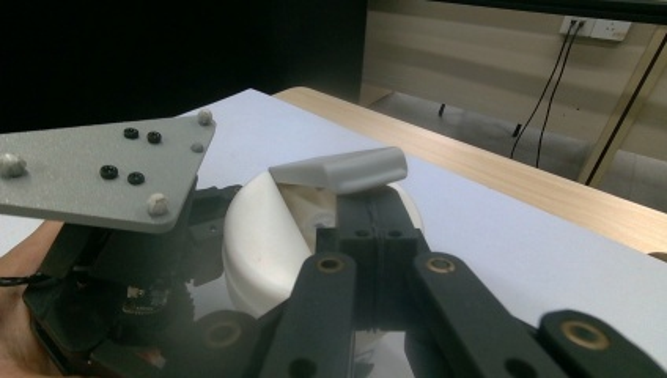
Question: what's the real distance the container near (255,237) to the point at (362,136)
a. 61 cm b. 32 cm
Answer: b.

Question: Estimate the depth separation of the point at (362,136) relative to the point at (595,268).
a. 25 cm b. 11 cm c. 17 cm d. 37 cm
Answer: c.

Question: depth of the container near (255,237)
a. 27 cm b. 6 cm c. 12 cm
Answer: c.

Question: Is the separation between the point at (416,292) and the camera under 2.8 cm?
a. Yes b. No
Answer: b.

